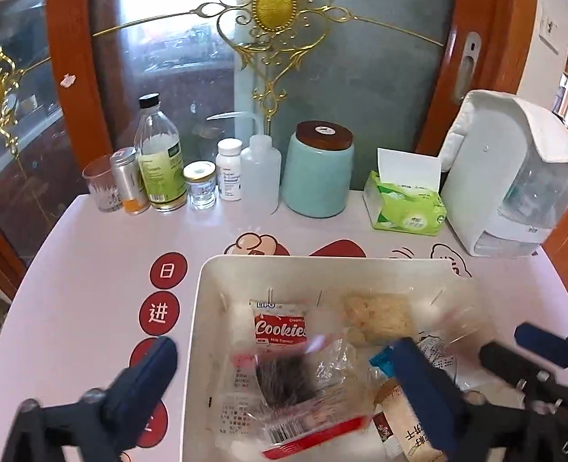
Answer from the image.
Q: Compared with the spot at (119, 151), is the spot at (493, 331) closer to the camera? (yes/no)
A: Yes.
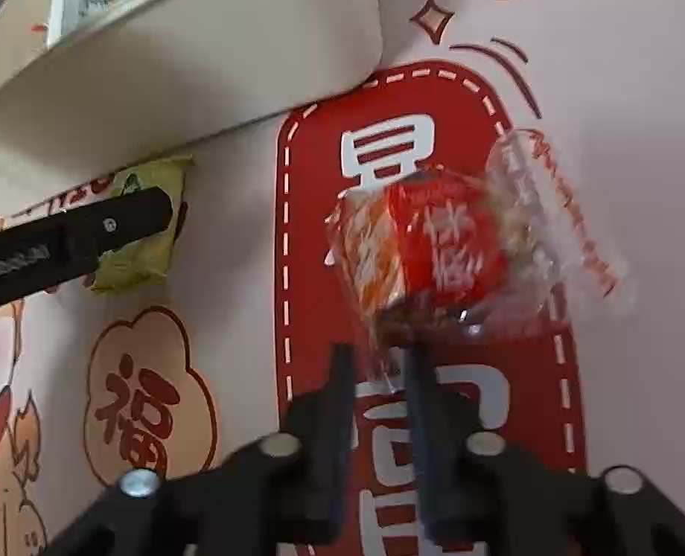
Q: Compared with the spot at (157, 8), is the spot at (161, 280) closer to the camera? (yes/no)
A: No.
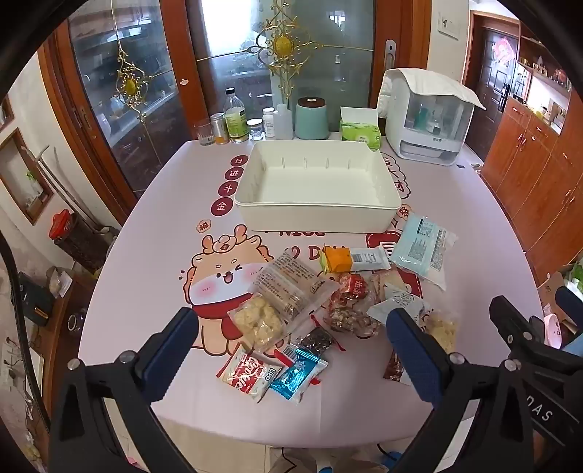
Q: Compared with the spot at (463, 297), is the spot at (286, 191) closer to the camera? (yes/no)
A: No.
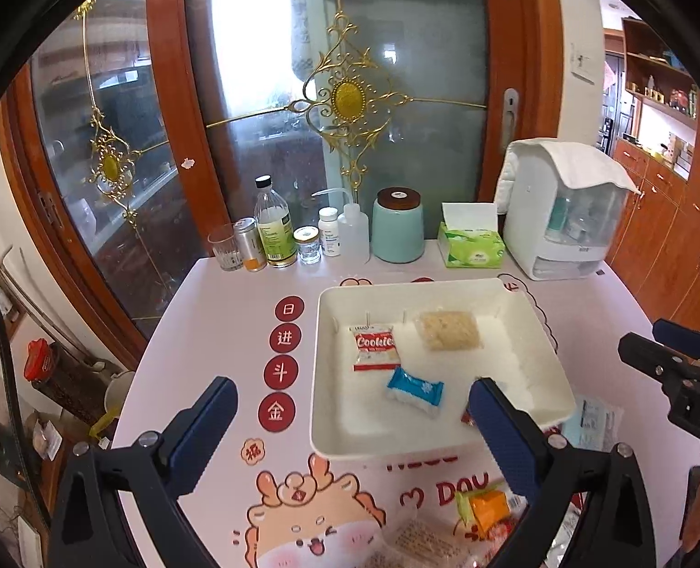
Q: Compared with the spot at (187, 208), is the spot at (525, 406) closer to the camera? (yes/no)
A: Yes.
